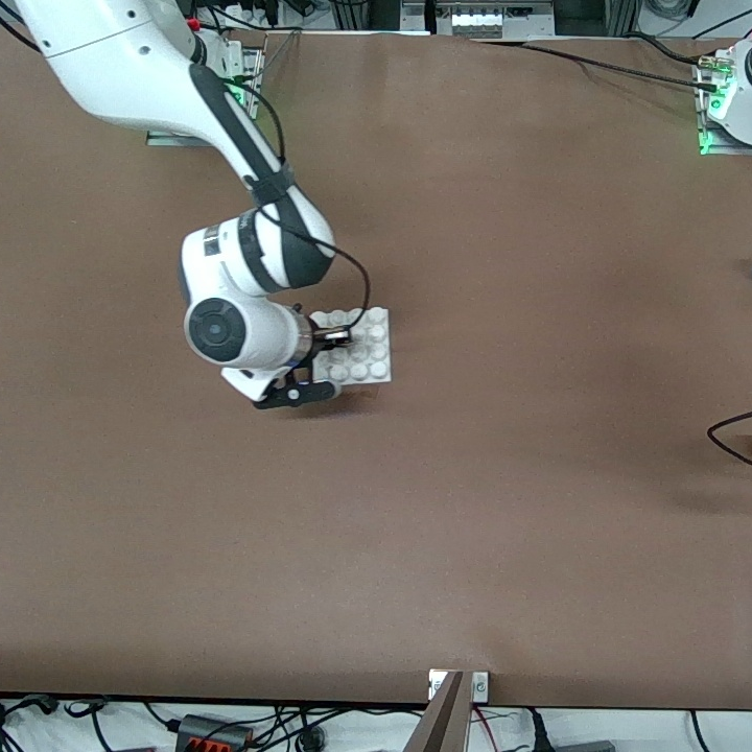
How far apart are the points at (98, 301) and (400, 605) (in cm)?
72.3
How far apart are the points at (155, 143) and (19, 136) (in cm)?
25.3
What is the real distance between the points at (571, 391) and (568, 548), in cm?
25.1
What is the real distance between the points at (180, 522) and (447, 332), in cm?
51.3
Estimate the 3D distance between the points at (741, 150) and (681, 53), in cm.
22.3
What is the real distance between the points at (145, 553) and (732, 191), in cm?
115.0
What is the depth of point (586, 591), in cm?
100.8
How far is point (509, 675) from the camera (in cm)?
96.0
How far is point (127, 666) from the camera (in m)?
0.972
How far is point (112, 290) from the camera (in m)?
1.169
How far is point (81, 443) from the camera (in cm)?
108.2
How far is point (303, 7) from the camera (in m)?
2.256
